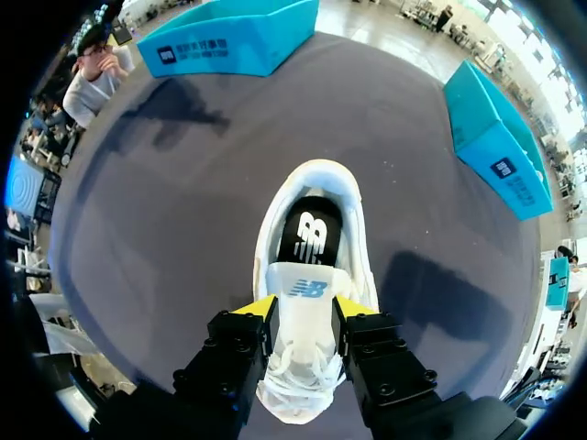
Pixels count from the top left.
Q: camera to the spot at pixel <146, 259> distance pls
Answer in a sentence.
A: From the lens, the spot at pixel <146, 259> is about 0.204 metres away.
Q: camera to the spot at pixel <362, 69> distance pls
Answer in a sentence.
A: From the lens, the spot at pixel <362, 69> is about 0.316 metres away.
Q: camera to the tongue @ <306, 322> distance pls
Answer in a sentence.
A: From the lens, the tongue @ <306, 322> is about 0.123 metres away.
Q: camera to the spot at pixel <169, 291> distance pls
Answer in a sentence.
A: From the lens, the spot at pixel <169, 291> is about 0.200 metres away.
